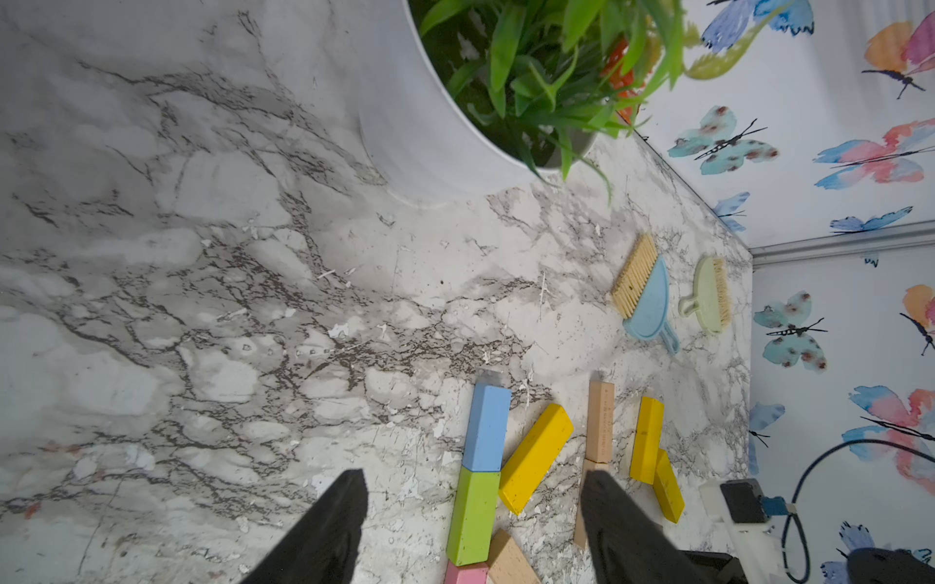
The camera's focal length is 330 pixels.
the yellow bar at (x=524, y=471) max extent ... 4in.
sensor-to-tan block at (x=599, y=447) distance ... 13in.
